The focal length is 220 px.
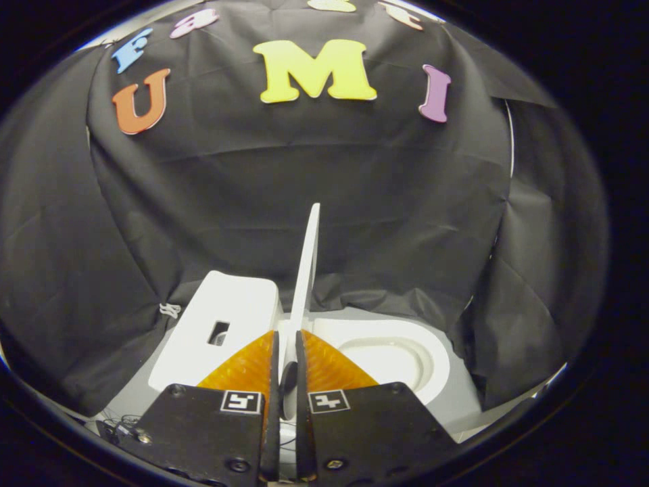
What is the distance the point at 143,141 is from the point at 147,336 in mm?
1178

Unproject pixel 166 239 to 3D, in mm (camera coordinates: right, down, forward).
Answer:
(-841, -27, 948)

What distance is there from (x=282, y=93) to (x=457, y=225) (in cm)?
94.9

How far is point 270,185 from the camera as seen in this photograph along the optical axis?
81.6 centimetres

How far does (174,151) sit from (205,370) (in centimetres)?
90.1

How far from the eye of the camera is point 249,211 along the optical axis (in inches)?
35.04

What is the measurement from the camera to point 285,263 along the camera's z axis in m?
1.079

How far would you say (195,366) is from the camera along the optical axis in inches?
10.21

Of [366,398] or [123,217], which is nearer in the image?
[366,398]

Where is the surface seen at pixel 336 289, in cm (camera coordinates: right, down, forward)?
(7.3, 30.5, 123.5)

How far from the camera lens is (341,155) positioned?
2.450 feet

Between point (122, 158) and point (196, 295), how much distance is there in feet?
2.924

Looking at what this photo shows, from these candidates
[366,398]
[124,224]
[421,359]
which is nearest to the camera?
[366,398]

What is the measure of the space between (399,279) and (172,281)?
1.341 meters

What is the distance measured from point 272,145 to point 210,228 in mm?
548

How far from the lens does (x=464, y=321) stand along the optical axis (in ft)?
3.389

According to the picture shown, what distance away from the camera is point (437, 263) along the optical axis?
1.020 m

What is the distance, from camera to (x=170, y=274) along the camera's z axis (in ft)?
3.470

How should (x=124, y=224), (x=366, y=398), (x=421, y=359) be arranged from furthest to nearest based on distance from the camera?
1. (x=124, y=224)
2. (x=421, y=359)
3. (x=366, y=398)

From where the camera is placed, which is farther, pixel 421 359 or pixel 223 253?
pixel 223 253

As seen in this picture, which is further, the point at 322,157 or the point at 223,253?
the point at 223,253

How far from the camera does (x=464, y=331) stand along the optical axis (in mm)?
979

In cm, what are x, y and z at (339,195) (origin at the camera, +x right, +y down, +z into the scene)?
(6.2, -21.9, 86.0)
